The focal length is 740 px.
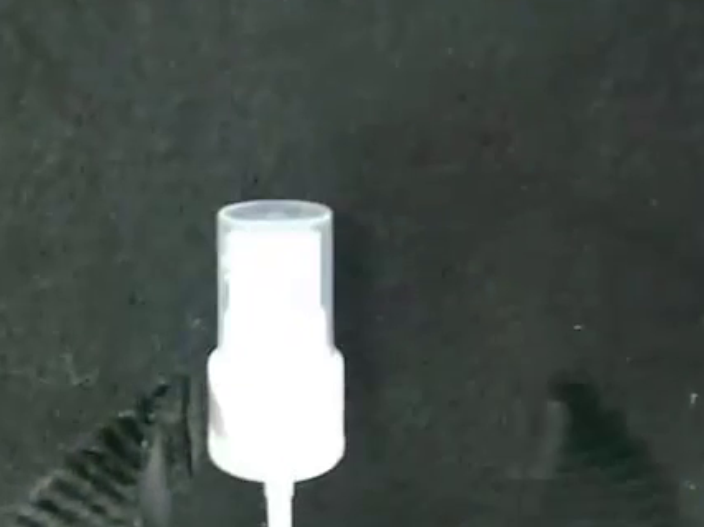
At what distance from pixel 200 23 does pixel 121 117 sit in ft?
0.064

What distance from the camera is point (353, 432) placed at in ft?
0.461

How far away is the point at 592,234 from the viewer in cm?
13.7

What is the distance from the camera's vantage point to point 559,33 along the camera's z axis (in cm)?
12.7

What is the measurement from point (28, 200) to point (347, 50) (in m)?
0.058

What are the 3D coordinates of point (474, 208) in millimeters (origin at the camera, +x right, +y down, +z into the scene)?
(21, -10, 133)

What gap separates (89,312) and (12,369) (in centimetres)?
1.8

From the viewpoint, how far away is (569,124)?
132 mm

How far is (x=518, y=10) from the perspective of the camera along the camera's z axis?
0.411ft

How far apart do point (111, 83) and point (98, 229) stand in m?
0.024

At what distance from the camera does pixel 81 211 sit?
124 mm

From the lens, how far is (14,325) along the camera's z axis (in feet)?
0.417

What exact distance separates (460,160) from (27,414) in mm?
90

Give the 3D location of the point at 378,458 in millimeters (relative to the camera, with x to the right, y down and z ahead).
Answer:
(5, 38, 142)

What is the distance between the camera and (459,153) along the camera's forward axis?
130 millimetres

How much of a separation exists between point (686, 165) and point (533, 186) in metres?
0.027

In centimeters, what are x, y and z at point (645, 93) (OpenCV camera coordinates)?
(4.9, -2.9, 13.2)

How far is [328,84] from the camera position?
0.406 feet
